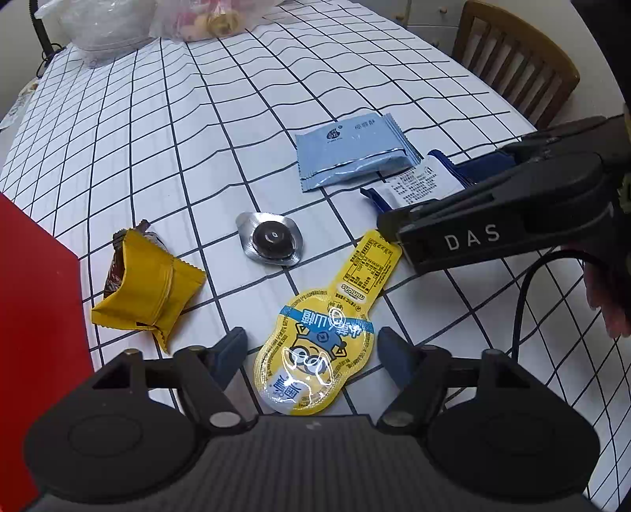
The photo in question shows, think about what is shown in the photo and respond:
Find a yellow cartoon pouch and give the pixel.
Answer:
(327, 314)

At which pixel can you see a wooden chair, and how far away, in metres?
[516, 67], 0.603 metres

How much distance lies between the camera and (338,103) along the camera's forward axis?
24.9 centimetres

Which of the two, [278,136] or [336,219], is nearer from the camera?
[336,219]

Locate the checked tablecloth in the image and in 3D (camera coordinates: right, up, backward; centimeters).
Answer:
[197, 138], at (-10.2, 11.0, -23.1)

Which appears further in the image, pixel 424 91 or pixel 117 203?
pixel 424 91

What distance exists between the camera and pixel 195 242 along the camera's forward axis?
0.189 m

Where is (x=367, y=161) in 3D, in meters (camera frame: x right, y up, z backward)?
(0.039, 0.071, -0.196)

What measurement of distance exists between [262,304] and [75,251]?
0.170 meters

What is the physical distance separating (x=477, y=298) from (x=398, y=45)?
1.178 ft

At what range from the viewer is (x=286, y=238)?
181 mm

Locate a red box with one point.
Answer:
[35,295]

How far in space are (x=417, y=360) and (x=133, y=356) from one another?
0.102m

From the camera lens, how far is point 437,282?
17.6 centimetres

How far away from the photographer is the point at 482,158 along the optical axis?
175 millimetres

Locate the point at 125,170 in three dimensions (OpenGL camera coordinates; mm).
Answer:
(-170, 83, -220)

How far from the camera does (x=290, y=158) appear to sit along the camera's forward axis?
21.8 cm

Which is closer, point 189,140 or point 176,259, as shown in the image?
point 176,259

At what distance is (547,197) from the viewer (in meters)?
0.066

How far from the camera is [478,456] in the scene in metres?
0.043

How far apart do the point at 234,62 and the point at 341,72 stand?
13.3 centimetres
